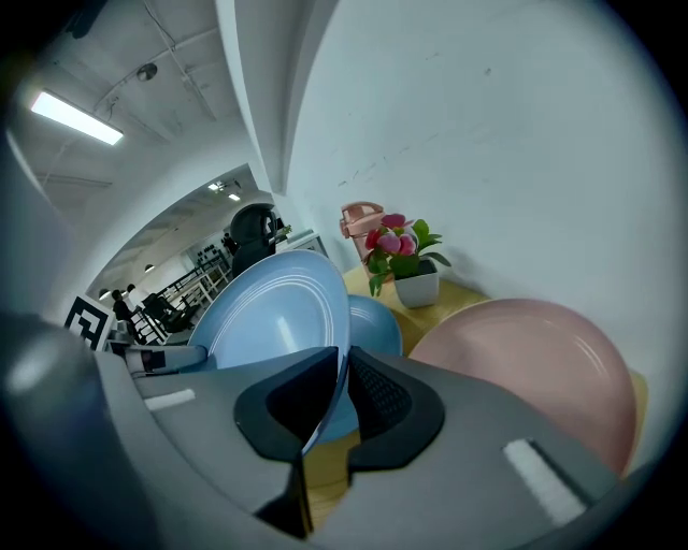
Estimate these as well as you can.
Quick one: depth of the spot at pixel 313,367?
About 7.6 cm from the camera.
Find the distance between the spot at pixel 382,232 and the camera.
Looks like 21.9 cm.
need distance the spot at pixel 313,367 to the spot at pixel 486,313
Around 21.1 cm, point to point.
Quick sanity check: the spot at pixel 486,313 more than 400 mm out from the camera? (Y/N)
N
